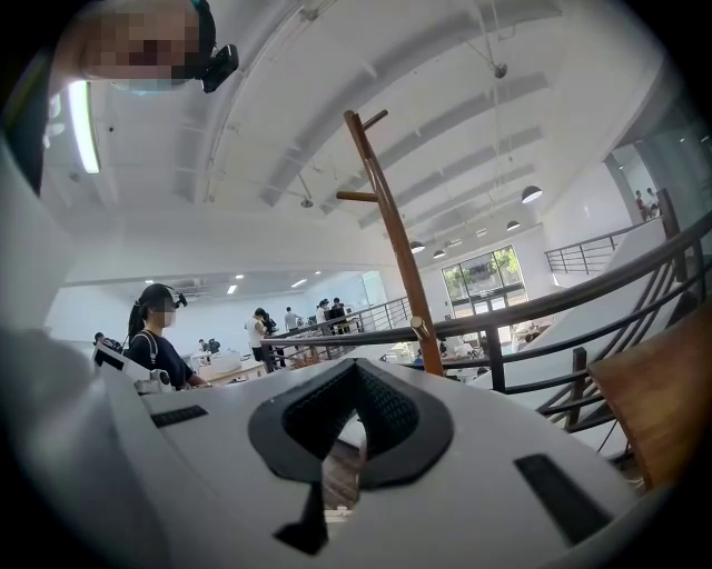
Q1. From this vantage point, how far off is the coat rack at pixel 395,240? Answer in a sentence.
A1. The depth of the coat rack at pixel 395,240 is 0.9 feet.

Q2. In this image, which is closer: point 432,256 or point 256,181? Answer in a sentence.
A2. The nearer to the camera, of point 432,256 and point 256,181, is point 256,181.

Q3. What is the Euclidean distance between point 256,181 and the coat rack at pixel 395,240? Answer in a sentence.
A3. The actual distance between point 256,181 and the coat rack at pixel 395,240 is close to 10.1 feet.

